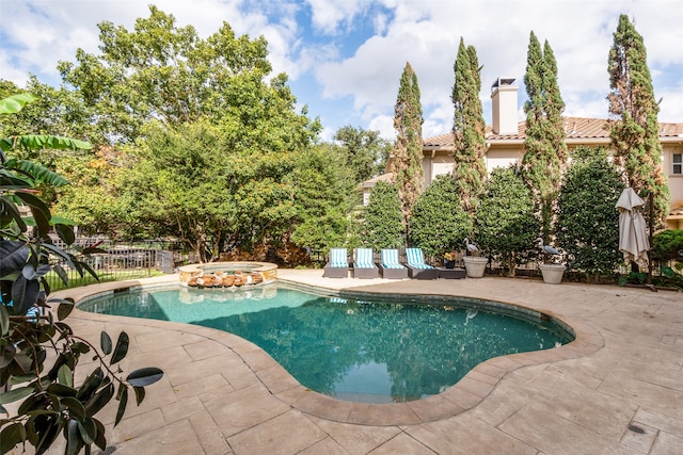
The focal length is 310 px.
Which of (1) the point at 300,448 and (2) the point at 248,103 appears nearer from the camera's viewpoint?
(1) the point at 300,448

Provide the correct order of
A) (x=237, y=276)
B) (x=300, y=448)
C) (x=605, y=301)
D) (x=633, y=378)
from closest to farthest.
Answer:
(x=300, y=448)
(x=633, y=378)
(x=605, y=301)
(x=237, y=276)

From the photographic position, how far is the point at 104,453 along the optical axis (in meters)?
2.62

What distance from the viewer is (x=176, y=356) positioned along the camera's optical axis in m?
4.64

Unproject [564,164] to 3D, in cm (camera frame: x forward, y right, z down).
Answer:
(1229, 884, -250)

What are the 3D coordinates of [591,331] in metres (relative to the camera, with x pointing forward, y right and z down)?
(5.62, 4.55, 1.90)

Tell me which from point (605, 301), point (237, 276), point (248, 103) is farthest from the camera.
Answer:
point (248, 103)

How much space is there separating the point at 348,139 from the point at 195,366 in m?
35.6

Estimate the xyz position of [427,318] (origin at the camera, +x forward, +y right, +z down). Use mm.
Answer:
(7918, 2198, 2321)

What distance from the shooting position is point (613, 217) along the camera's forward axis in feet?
33.5

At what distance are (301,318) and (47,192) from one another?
17.8 m

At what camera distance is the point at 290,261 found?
16.0 meters

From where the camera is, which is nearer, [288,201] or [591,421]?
[591,421]

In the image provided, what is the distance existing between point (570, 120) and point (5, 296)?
891 inches

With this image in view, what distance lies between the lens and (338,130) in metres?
37.8

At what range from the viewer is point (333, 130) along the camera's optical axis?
3850cm

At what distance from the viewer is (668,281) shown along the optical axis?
31.3 ft

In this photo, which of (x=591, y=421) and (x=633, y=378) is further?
(x=633, y=378)

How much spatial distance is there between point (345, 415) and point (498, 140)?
15591 mm

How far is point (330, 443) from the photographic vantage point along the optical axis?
274 cm

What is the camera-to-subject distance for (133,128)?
2016 cm

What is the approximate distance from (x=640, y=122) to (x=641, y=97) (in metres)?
0.82

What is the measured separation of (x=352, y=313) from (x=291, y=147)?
11591 millimetres
